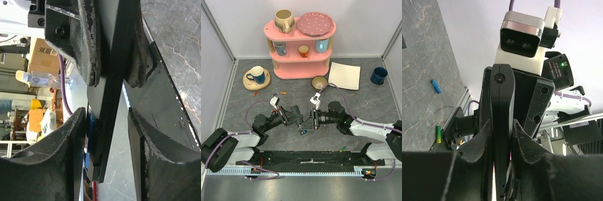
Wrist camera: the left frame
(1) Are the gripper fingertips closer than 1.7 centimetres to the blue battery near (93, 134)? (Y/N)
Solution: N.
